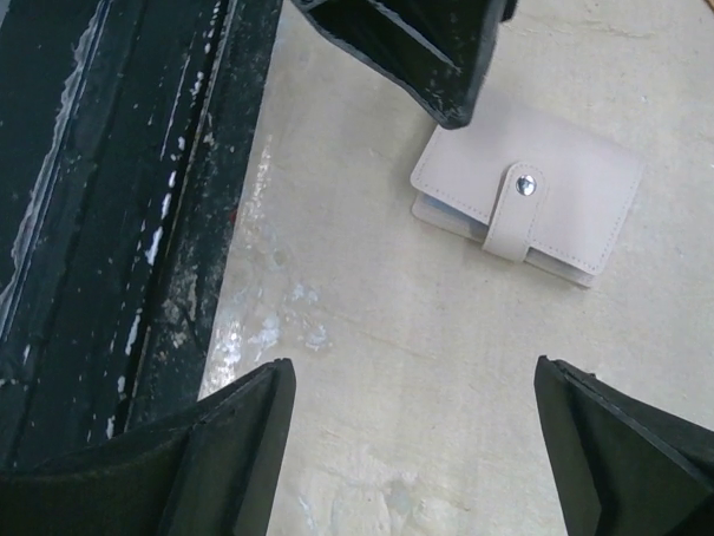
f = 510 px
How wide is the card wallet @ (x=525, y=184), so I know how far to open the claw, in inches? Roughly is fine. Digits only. 4
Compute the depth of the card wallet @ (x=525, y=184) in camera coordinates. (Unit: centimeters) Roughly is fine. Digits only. 25
